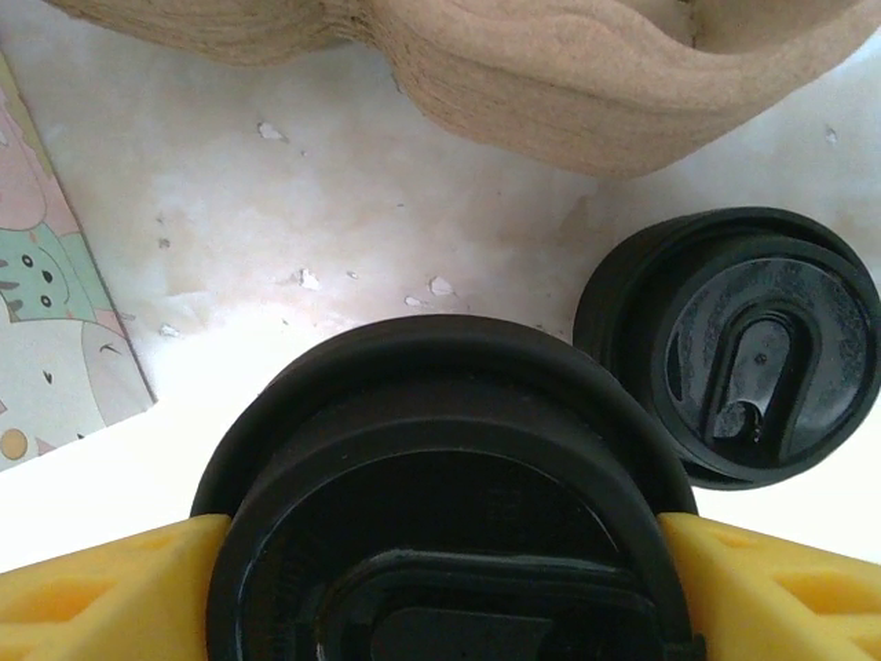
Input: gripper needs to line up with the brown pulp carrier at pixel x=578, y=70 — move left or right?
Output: Right
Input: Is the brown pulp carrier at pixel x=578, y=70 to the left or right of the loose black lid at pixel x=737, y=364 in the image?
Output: Left
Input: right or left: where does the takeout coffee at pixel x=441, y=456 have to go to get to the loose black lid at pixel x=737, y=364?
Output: Right
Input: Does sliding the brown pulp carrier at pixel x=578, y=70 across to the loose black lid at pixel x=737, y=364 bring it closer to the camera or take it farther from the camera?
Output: Farther
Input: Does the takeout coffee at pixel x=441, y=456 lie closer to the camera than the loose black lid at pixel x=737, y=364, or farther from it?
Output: Closer
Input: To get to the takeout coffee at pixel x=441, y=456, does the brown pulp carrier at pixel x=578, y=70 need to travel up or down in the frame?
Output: Down
